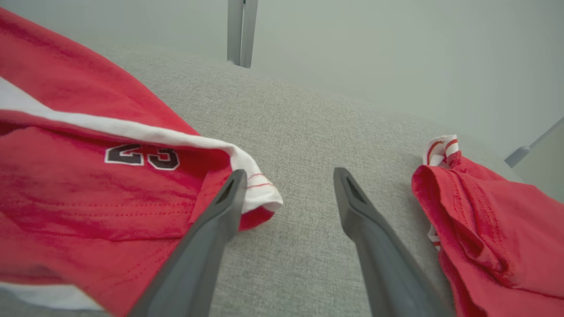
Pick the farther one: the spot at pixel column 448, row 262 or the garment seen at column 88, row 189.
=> the spot at pixel column 448, row 262
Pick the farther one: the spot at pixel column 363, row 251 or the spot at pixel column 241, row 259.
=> the spot at pixel column 241, row 259
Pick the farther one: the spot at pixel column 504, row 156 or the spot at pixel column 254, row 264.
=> the spot at pixel column 504, row 156
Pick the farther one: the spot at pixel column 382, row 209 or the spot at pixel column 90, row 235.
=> the spot at pixel column 382, row 209
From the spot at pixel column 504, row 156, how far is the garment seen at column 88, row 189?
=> 41.7 in
